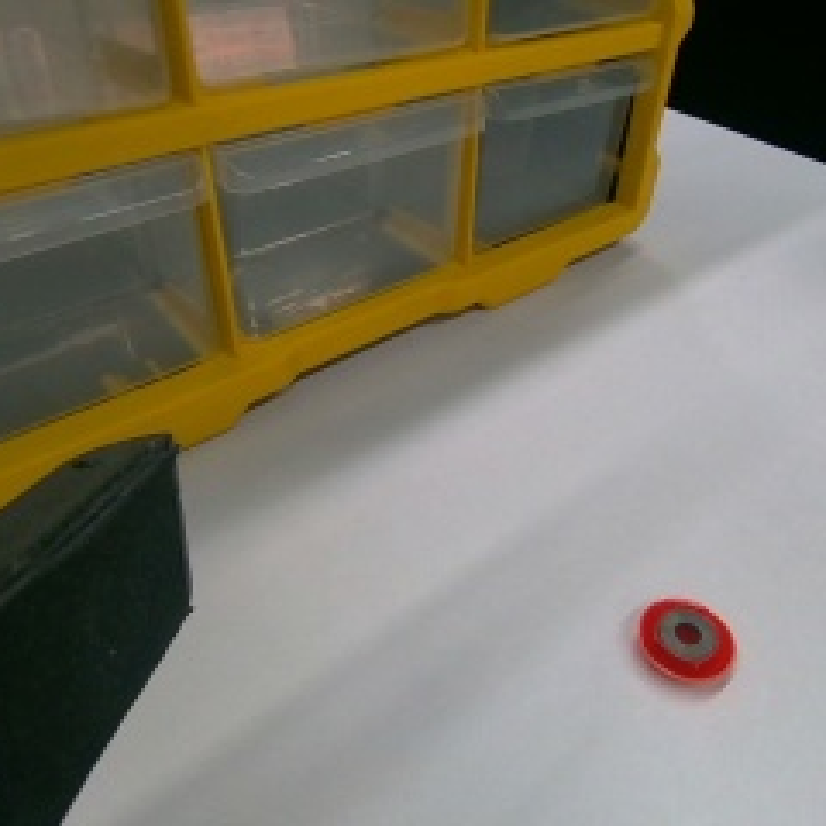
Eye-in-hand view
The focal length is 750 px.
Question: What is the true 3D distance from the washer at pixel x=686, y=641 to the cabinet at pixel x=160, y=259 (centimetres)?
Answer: 21.0cm

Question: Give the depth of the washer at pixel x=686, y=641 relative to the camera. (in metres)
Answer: Approximately 0.226m.

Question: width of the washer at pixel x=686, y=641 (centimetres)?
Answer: I'd put it at 2.9cm.

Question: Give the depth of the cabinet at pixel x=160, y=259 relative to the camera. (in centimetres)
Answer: 25.2cm.

